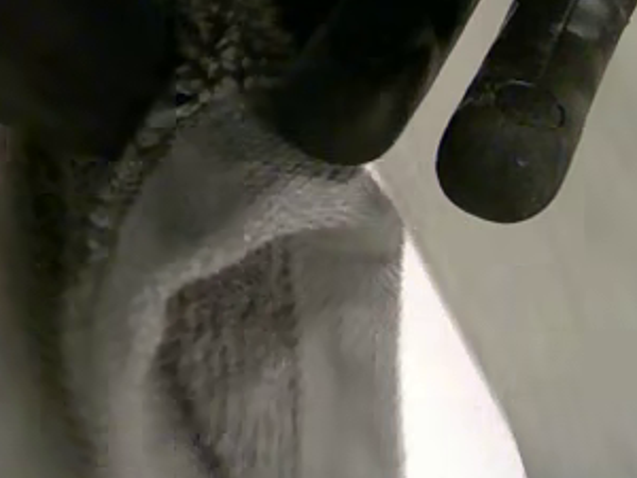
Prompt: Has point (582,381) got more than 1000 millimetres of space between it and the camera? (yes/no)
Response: No

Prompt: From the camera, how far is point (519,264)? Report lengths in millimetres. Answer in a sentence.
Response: It's about 630 millimetres away.

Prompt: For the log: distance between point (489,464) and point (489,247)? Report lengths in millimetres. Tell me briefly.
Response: ~155 millimetres

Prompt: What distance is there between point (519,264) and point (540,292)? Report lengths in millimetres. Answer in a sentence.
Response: It comes to 25 millimetres.

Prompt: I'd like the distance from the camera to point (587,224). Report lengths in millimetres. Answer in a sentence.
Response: Its depth is about 606 millimetres.

